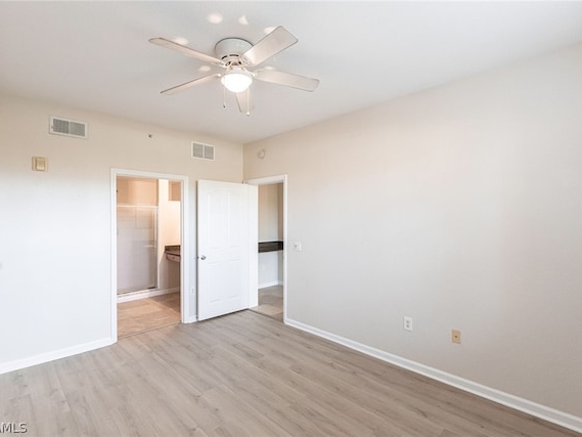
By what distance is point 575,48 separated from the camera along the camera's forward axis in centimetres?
211

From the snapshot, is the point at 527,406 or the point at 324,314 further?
the point at 324,314

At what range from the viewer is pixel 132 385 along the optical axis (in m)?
2.51

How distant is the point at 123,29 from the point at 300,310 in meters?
3.37

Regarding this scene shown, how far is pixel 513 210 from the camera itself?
2.33 m

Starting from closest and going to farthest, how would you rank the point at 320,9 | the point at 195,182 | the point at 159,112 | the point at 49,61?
the point at 320,9
the point at 49,61
the point at 159,112
the point at 195,182

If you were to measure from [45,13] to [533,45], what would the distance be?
10.3 feet

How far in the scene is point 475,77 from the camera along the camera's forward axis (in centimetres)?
251

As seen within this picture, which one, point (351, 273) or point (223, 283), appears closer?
point (351, 273)

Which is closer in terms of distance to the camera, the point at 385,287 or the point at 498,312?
the point at 498,312

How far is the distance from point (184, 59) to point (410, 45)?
1637 millimetres

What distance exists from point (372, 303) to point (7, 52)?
3737mm

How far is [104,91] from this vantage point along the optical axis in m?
2.72

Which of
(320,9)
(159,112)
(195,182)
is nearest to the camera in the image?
(320,9)

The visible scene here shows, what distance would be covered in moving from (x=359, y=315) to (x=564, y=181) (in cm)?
210

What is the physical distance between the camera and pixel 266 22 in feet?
5.88

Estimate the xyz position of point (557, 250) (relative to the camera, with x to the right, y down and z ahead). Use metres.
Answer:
(1.89, 0.22, 2.17)

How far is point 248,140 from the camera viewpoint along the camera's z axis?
14.8ft

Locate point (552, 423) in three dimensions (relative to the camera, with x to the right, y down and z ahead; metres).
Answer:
(1.84, 1.44, 2.15)

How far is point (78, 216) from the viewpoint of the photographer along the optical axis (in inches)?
122

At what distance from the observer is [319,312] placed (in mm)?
3664

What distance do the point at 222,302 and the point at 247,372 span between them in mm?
1665

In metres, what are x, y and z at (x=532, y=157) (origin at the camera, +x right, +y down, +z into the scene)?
(1.79, -0.46, 2.26)
